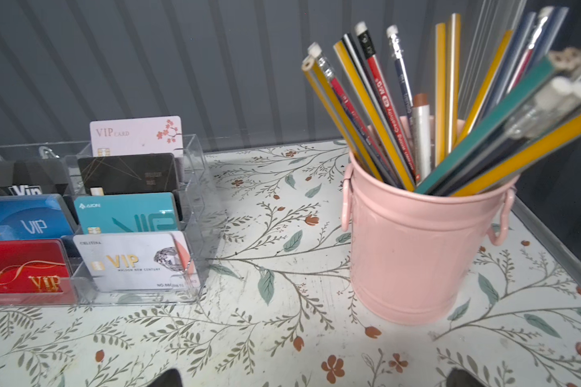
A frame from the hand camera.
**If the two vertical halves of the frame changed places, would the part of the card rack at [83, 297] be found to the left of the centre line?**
No.

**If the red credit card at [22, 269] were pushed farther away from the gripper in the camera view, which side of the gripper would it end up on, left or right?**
Left.

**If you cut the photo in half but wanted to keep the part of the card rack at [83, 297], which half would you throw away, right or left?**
Right.

